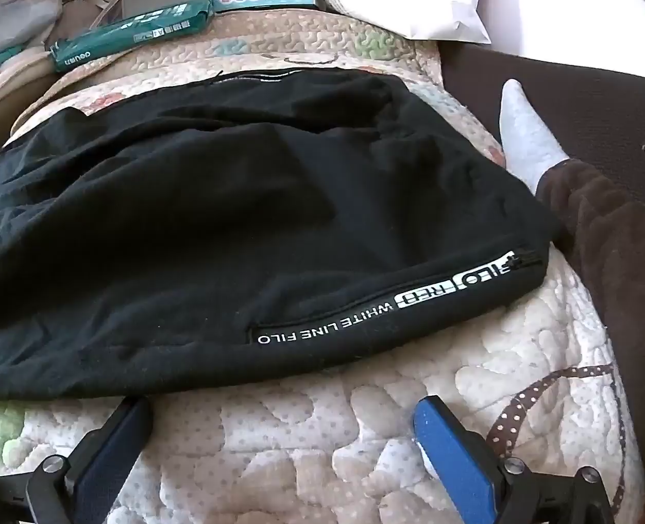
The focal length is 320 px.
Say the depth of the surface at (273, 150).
About 17.9cm

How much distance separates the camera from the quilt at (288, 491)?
About 8.2cm

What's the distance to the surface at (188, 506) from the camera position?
About 7.3cm

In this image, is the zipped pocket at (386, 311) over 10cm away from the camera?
Yes

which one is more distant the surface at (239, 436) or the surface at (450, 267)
The surface at (450, 267)

